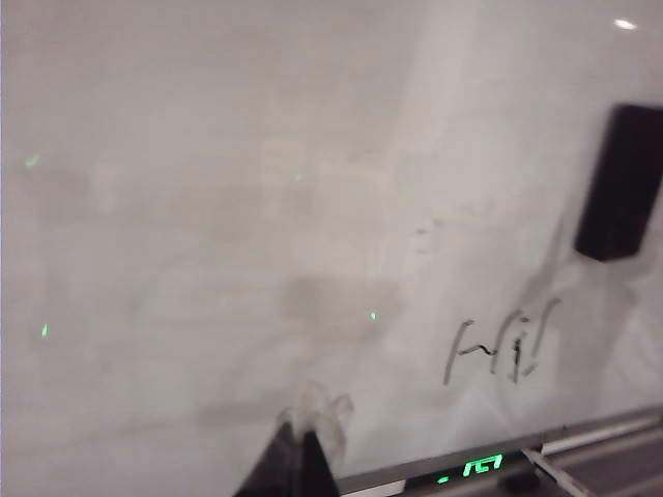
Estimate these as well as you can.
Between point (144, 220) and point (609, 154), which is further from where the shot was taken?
point (609, 154)

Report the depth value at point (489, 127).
30.2 cm

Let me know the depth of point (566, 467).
53.2 cm

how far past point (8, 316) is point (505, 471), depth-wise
25.7 cm

